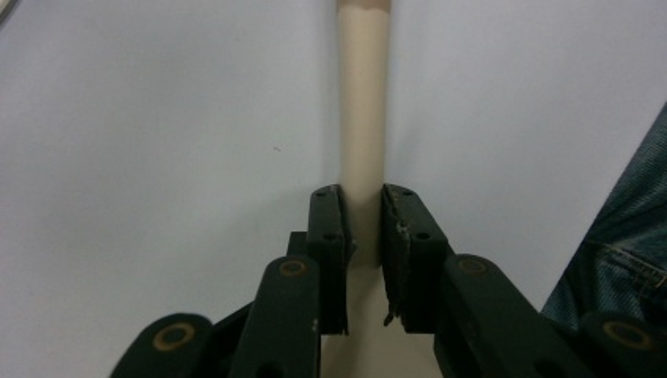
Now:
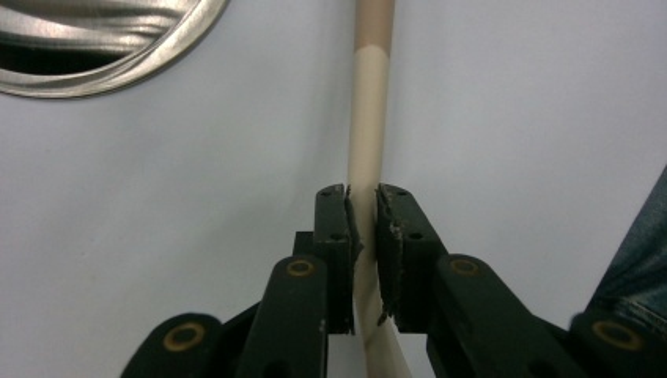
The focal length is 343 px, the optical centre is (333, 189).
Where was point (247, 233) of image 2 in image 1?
[154, 239]
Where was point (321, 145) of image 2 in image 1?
[221, 117]
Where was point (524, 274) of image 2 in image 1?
[493, 238]
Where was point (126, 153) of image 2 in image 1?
out of view
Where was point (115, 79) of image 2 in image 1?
out of view
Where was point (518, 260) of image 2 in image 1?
[485, 223]
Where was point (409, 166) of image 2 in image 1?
[339, 125]
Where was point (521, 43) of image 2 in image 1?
out of view
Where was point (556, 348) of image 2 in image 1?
on the gripper
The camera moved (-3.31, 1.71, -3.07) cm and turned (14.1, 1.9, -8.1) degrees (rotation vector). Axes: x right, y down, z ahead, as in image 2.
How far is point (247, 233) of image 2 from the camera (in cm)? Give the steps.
Match in image 1: (154, 239)
Lens distortion: small
With the camera's turn undone = (154, 239) rotated by (-14.1, -1.9, 8.1) degrees = (116, 302)
Parallax in x = 116 - 247 = -131 px
Pixels from centre = 116 - 333 = -217 px
Depth = (focal length * move right - pixels from centre * move ahead) / parallax = (343 * (-3.31) - (-217) * (-3.07)) / (-131) = (-1135.33 - 666.19) / (-131) = -1801.52 / (-131) = 13.8 cm
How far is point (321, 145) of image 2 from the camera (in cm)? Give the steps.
Match in image 1: (221, 117)
Lens distortion: small
With the camera's turn undone = (221, 117) rotated by (-14.1, -1.9, 8.1) degrees = (217, 186)
Parallax in x = 217 - 321 = -104 px
Pixels from centre = 217 - 333 = -116 px
Depth = (focal length * move right - pixels from centre * move ahead) / parallax = (343 * (-3.31) - (-116) * (-3.07)) / (-104) = (-1135.33 - 356.12) / (-104) = -1491.45 / (-104) = 14.3 cm
